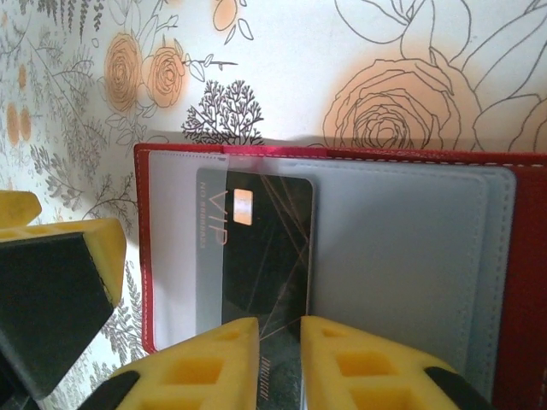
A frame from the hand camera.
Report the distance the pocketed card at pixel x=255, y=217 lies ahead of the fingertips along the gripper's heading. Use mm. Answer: 29
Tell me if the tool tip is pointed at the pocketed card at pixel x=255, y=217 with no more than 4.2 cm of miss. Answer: Yes
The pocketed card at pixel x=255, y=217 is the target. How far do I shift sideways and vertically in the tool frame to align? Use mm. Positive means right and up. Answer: [-8, 21]
